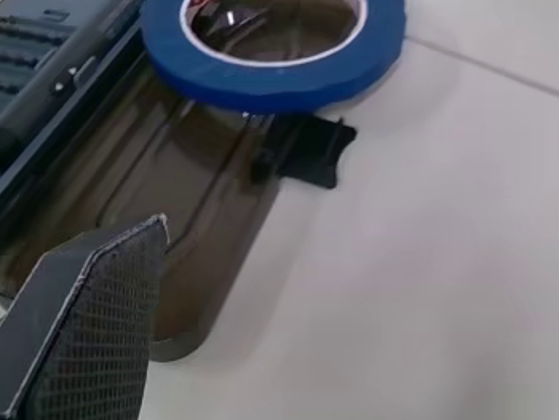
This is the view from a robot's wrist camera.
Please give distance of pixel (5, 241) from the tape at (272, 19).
14.7 centimeters
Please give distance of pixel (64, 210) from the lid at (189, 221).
4.7 centimeters
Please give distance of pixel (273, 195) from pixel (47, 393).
17.4 centimeters
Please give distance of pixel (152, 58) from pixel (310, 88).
6.8 centimeters
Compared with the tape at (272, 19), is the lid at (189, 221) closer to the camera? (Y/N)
Y
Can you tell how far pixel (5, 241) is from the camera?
22.0 centimeters
